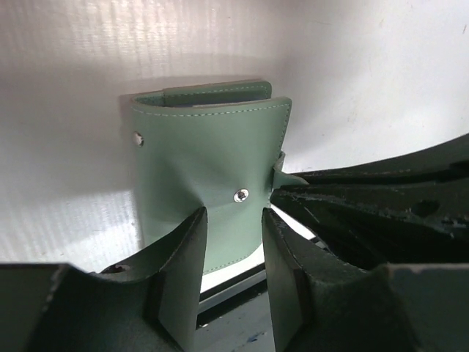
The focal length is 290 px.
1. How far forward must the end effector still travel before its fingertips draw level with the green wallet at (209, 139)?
around 0.018m
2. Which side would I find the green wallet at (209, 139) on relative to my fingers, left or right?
left
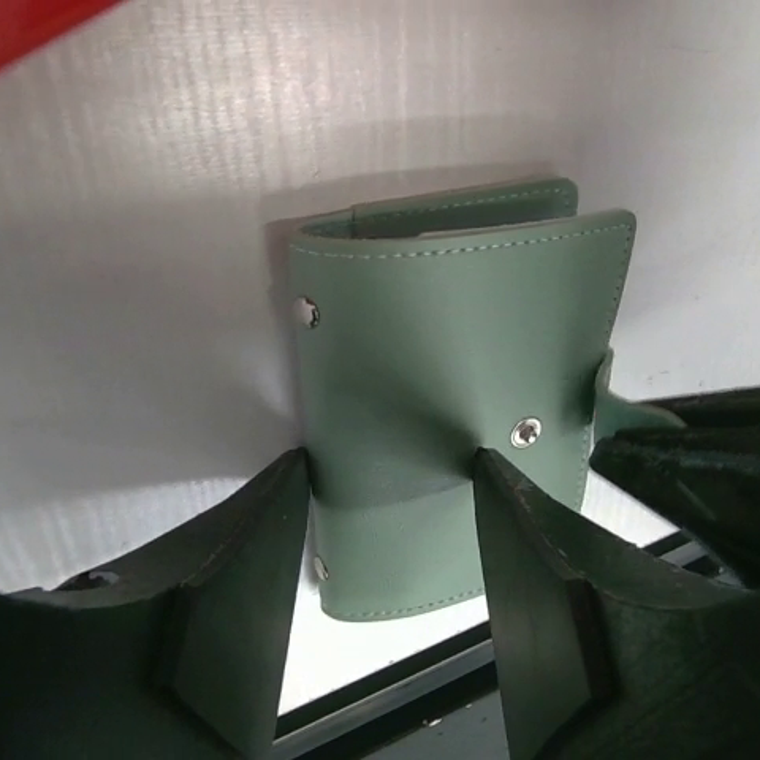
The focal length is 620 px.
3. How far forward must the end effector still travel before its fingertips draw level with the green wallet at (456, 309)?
around 0.018m
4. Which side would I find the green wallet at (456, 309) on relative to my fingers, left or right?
right
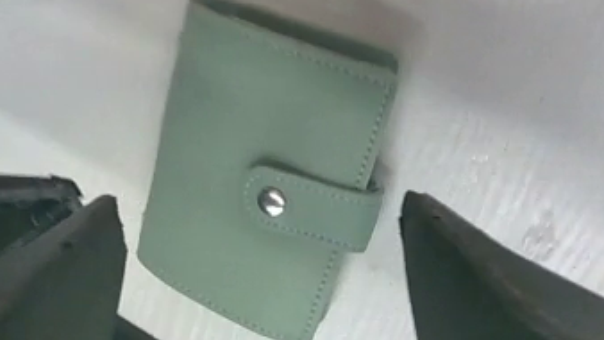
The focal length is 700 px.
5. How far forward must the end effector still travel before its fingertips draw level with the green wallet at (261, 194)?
around 0.051m
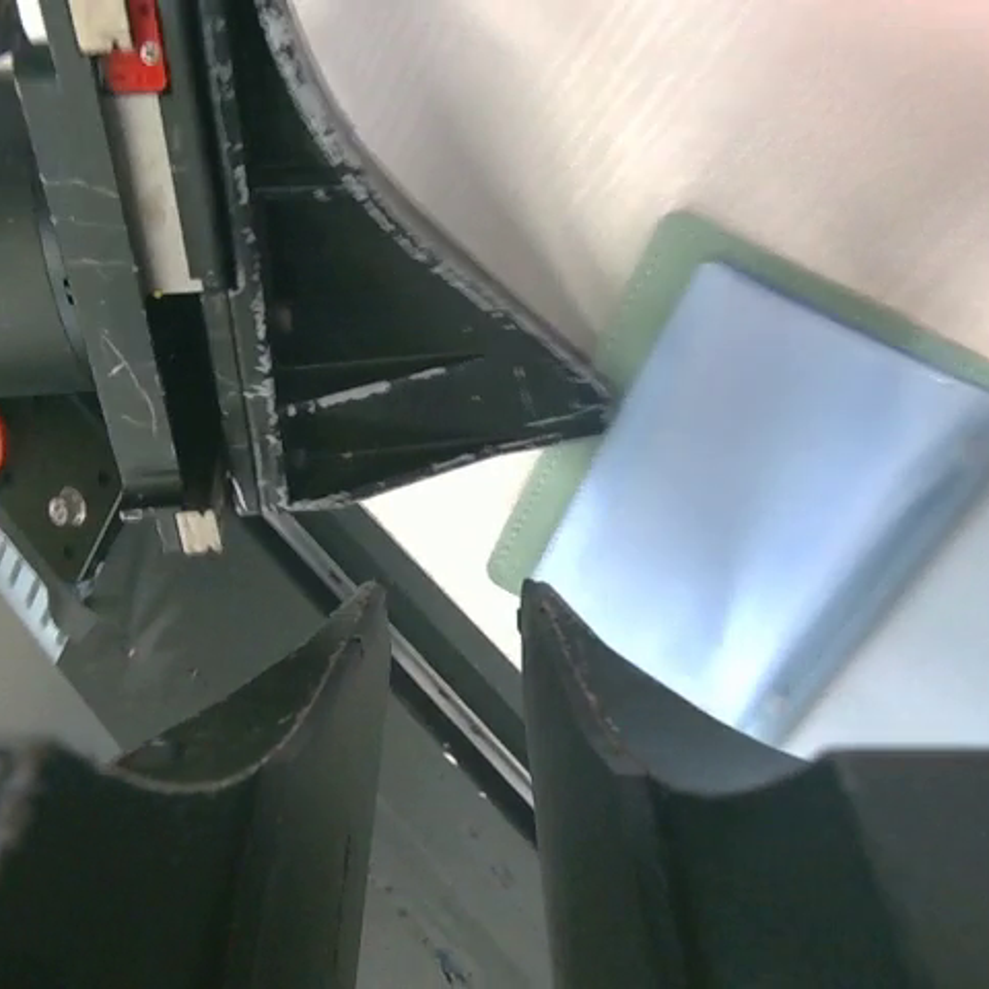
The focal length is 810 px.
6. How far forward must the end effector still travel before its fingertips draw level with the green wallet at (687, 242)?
around 0.077m
